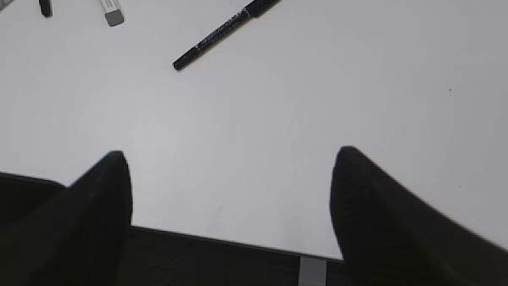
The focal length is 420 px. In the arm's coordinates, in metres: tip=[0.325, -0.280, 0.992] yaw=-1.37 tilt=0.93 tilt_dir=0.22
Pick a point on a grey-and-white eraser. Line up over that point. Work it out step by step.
Grey-and-white eraser: pixel (111, 8)
Where the gripper would land: (239, 266)
Offset right in the picture ≈ -0.117 m
Offset up in the picture ≈ 0.231 m
Picture right, in the arm's axes = (cos(yaw), sin(yaw)) = (cos(-1.37), sin(-1.37)) = (0.199, -0.980)
Picture up, in the arm's axes = (-sin(yaw), cos(yaw)) = (0.980, 0.199)
Move = offset right * picture right + offset up * picture up = -0.117 * (0.199, -0.980) + 0.231 * (0.980, 0.199) = (0.203, 0.161) m
Goal = tip + move = (0.325, -0.280) + (0.203, 0.161) = (0.528, -0.119) m
Distance to move = sqrt(0.203^2 + 0.161^2) = 0.259 m
Lined up before moving (within 0.02 m)? 0.259 >= 0.02, so no
